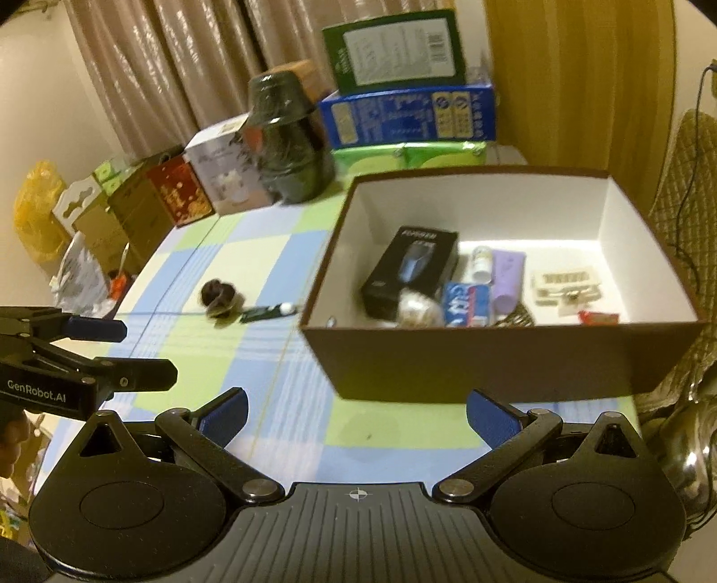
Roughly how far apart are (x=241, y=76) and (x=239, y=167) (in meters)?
1.096

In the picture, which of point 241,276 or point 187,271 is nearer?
point 241,276

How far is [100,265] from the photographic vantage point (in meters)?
1.115

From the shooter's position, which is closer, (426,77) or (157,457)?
(157,457)

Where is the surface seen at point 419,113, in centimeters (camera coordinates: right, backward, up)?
(9.6, -44.6, 30.3)

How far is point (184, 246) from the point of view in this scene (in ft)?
2.096

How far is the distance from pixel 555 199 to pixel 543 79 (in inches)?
15.20

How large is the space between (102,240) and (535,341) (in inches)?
57.28

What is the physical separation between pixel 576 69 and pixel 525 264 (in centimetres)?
51.3

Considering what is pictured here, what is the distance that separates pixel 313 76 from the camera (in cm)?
49.5

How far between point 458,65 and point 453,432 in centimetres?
47.6

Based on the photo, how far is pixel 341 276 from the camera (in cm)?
34.0

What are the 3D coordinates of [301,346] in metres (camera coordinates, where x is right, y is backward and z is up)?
(-0.066, -0.398, -0.043)

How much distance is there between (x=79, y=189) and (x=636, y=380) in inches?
76.55

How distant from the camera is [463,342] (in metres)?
0.228

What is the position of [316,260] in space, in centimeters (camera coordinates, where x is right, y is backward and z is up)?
(-6.1, -49.9, 7.6)

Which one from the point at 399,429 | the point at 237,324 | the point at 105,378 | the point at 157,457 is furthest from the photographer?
the point at 237,324

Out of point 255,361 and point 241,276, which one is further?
point 241,276

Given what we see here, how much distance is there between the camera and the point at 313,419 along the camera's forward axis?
327 millimetres

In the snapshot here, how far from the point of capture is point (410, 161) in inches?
20.04

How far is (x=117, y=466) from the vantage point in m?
0.052

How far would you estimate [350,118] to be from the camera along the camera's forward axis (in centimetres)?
48.5

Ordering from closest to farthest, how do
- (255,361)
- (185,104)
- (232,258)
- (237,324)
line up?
(255,361), (237,324), (232,258), (185,104)
